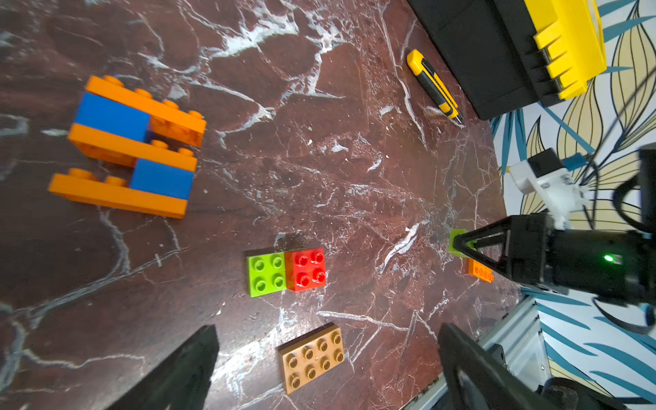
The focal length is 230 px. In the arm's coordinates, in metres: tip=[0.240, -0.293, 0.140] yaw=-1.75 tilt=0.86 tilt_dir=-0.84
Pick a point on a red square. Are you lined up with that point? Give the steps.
Red square: pixel (306, 270)
Spot straight below the gripper: (240, 289)
Error right in the picture ≈ 0.048 m
Error up in the picture ≈ 0.014 m
Picture right, in the arm's axes = (cos(yaw), sin(yaw)) = (cos(-1.75), sin(-1.75)) = (-0.178, -0.984)
Picture up, in the arm's axes = (-sin(yaw), cos(yaw)) = (0.984, -0.178)
Move = error right × picture right + error up × picture up = 0.048 × (-0.178, -0.984) + 0.014 × (0.984, -0.178) = (0.005, -0.050) m
Target = tip + move = (0.240, -0.293) + (0.005, -0.050) = (0.245, -0.343) m
Distance to move = √(0.005² + (-0.050)²) = 0.050 m
Lined up (within 0.02 m)? 0.050 ≥ 0.02, so no
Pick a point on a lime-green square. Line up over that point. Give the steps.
Lime-green square: pixel (267, 275)
Spot straight below the gripper: (240, 289)
Error right in the picture ≈ 0.019 m
Error up in the picture ≈ 0.011 m
Picture right, in the arm's axes = (cos(yaw), sin(yaw)) = (cos(-1.75), sin(-1.75)) = (-0.178, -0.984)
Picture up, in the arm's axes = (-sin(yaw), cos(yaw)) = (0.984, -0.178)
Move = error right × picture right + error up × picture up = 0.019 × (-0.178, -0.984) + 0.011 × (0.984, -0.178) = (0.007, -0.021) m
Target = tip + move = (0.240, -0.293) + (0.007, -0.021) = (0.247, -0.314) m
Distance to move = √(0.007² + (-0.021)²) = 0.022 m
Already lined up (within 0.02 m)? 0.022 ≥ 0.02, so no
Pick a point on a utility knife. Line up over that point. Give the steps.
Utility knife: pixel (435, 85)
Spot straight below the gripper: (240, 289)
Error right in the picture ≈ 0.295 m
Error up in the picture ≈ 0.287 m
Picture right, in the arm's axes = (cos(yaw), sin(yaw)) = (cos(-1.75), sin(-1.75)) = (-0.178, -0.984)
Picture up, in the arm's axes = (-sin(yaw), cos(yaw)) = (0.984, -0.178)
Move = error right × picture right + error up × picture up = 0.295 × (-0.178, -0.984) + 0.287 × (0.984, -0.178) = (0.230, -0.341) m
Target = tip + move = (0.240, -0.293) + (0.230, -0.341) = (0.470, -0.634) m
Distance to move = √(0.230² + (-0.341)²) = 0.411 m
Already lined up (within 0.02 m)? 0.411 ≥ 0.02, so no
